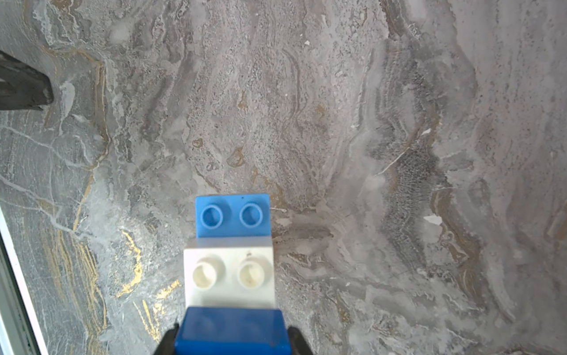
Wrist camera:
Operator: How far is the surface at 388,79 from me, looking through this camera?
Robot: 0.247 m from the camera.
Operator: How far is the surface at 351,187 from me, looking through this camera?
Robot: 0.243 m from the camera.
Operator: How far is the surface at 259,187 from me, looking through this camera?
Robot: 0.238 m from the camera.
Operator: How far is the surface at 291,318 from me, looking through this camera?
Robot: 0.238 m from the camera.
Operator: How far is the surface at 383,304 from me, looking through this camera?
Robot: 0.244 m from the camera.
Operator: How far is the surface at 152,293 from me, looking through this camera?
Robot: 0.229 m from the camera.
